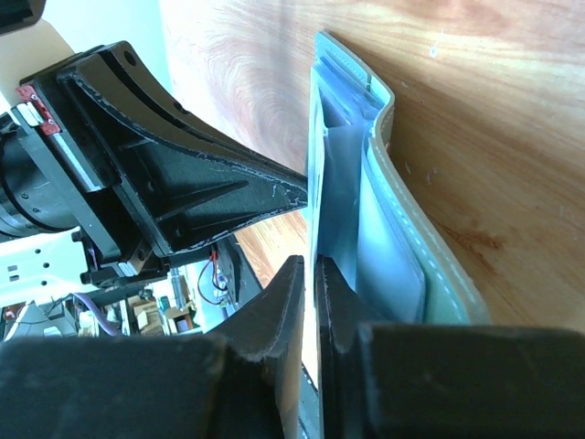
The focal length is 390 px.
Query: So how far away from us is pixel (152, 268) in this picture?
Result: 45.1 centimetres
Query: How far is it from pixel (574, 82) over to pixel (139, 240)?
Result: 19.4 centimetres
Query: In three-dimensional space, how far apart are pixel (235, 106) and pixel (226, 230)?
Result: 15.0 centimetres
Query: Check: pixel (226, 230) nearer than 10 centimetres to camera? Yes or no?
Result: No
